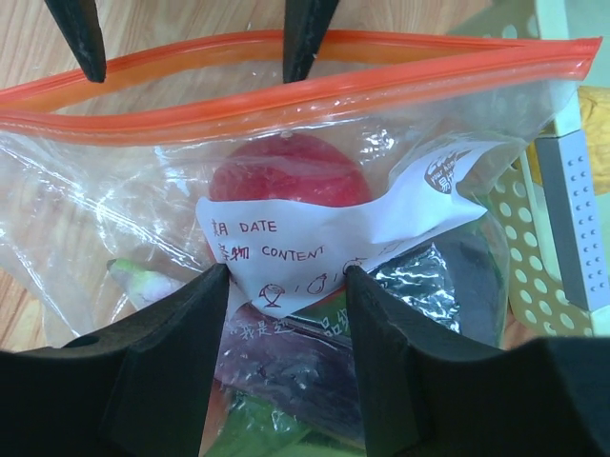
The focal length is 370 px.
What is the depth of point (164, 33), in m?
0.179
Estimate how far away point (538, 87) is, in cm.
12.0
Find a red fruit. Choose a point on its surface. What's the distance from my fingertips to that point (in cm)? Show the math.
Where the fingertips would meet: pixel (286, 275), depth: about 14.9 cm
Red fruit: pixel (297, 167), depth: about 12.0 cm
Ahead = object depth - fingertip depth = 12.0 - 14.9 = -2.9 cm
Right of the fingertips: about 0.5 cm
Down from the fingertips: about -3.9 cm
Straight-line distance = sqrt(ahead^2 + right^2 + down^2) = sqrt((-2.9)^2 + 0.5^2 + (-3.9)^2) = 4.9 cm
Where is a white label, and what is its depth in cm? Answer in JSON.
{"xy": [287, 251], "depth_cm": 12.3}
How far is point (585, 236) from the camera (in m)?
0.149
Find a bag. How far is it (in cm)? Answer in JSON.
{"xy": [147, 142], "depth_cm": 10.2}
